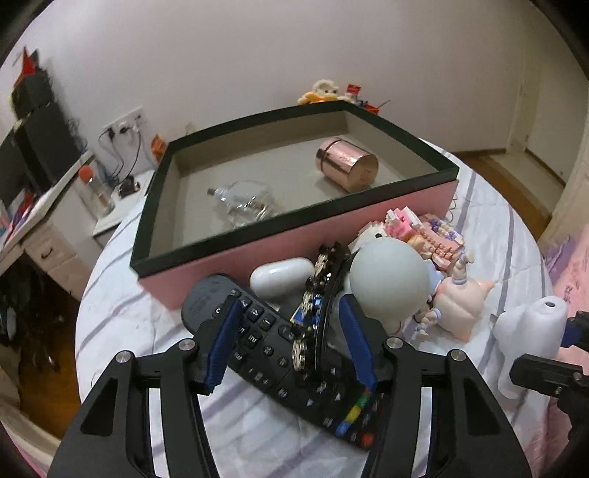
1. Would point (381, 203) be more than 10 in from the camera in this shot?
No.
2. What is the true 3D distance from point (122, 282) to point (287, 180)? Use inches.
8.5 in.
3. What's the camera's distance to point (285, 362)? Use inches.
4.2 in.
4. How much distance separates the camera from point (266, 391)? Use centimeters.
10.0 cm.
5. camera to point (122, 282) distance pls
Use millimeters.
185 mm.
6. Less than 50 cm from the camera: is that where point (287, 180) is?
Yes.
